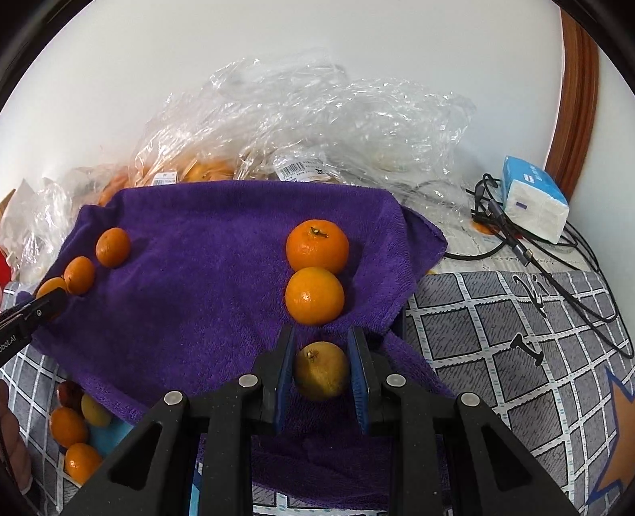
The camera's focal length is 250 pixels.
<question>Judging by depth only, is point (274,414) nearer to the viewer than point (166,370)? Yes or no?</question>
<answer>Yes</answer>
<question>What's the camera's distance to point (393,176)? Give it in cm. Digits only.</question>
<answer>26.1</answer>
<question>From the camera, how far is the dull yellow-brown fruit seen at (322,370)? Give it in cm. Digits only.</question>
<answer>10.1</answer>
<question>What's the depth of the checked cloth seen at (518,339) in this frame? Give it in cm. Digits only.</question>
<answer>12.1</answer>
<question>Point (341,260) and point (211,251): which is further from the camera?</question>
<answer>point (211,251)</answer>
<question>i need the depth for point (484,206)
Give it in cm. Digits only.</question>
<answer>25.4</answer>
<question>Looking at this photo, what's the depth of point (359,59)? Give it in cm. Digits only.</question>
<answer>24.9</answer>
